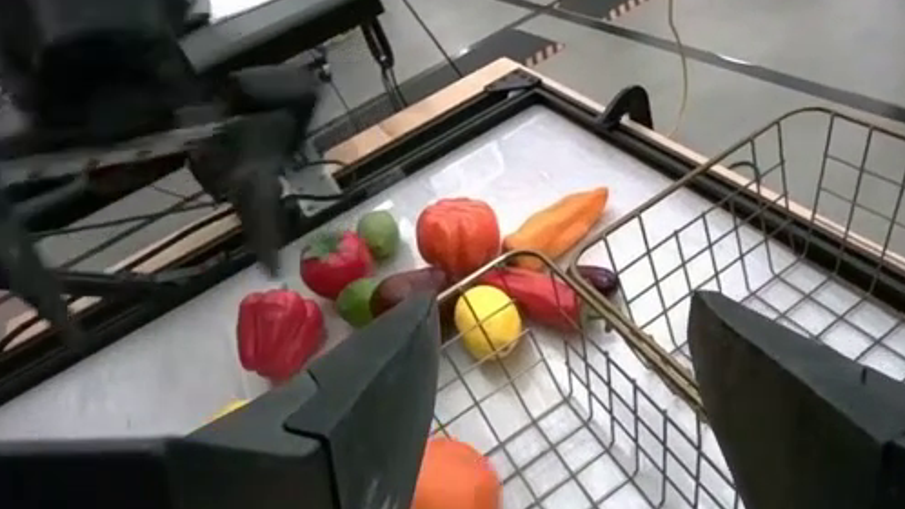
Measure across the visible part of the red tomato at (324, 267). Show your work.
Physical size ≈ 6.7 cm
Edge pixels: (304, 282), (362, 242)
Size in the image = √((362 - 304)² + (282 - 242)²) = 70 px
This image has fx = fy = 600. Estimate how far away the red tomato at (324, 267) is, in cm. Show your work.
Depth = focal length × physical size / size in the image = 600 × 6.7 / 70 = 57.4 cm
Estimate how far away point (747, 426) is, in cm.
8.6
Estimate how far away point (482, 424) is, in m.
0.447
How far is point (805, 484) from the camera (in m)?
0.072
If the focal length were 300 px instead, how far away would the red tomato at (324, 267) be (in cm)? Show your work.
Depth = focal length × physical size / size in the image = 300 × 6.7 / 70 = 28.7 cm
